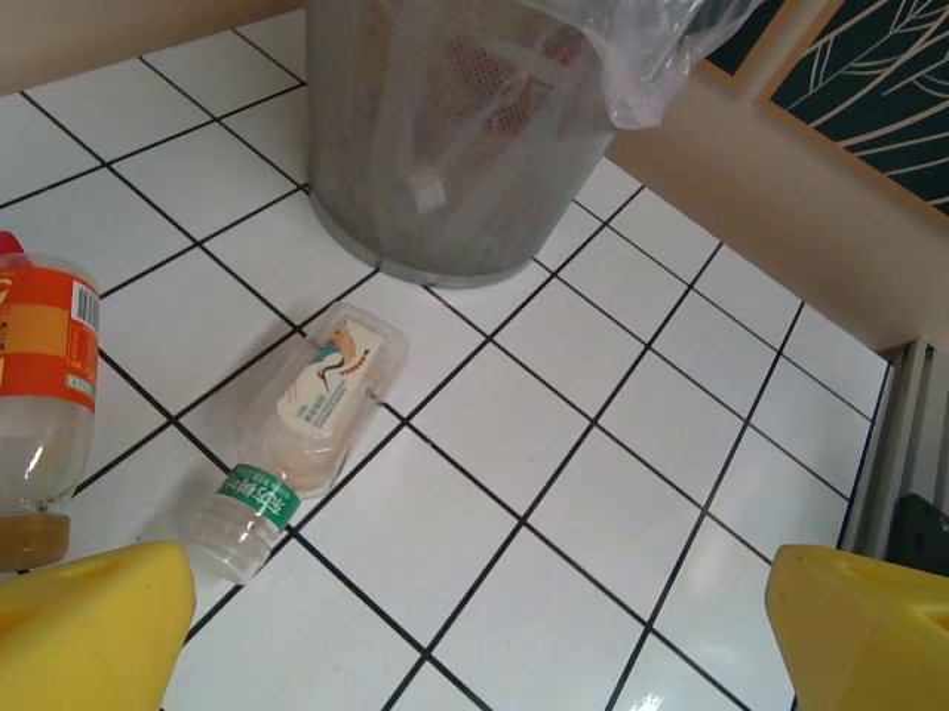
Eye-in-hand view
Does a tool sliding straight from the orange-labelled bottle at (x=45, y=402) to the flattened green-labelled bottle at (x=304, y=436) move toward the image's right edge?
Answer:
Yes.
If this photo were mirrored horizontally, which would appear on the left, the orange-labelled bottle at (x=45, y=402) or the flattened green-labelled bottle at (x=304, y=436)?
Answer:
The flattened green-labelled bottle.
